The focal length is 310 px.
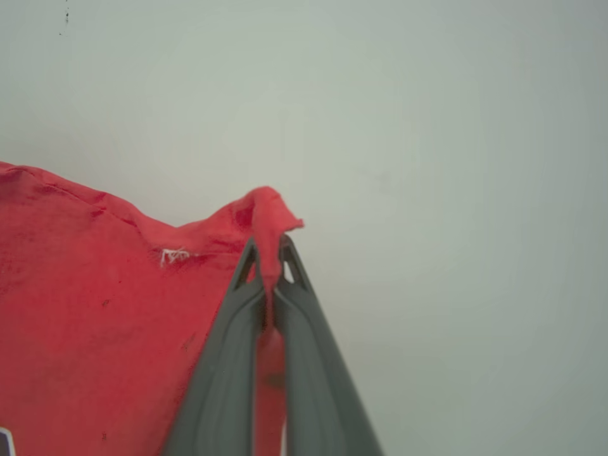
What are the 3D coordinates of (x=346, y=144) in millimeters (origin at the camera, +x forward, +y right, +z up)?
(332, 43, 89)

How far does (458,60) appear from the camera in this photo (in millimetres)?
311

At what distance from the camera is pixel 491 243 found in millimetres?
331

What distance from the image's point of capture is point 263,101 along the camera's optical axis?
1.079 feet

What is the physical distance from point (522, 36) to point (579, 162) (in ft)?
0.427

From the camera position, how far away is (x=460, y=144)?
32.1 cm

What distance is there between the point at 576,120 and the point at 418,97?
14.4 cm

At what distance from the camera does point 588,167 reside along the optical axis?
311 mm

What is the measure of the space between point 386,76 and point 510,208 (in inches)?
7.01

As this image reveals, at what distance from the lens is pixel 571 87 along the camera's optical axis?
0.998ft

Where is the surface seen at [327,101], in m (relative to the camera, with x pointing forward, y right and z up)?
(0.327, 0.024, 0.133)

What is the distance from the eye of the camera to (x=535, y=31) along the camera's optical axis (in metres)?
0.300

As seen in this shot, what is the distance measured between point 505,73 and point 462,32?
57 mm

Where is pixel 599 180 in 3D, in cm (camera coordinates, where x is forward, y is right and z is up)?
(31.1, 27.6, 4.5)

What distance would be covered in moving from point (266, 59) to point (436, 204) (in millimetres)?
232

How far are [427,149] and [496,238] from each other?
0.112 meters

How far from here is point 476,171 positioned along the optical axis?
0.321 m

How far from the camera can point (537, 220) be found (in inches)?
12.64
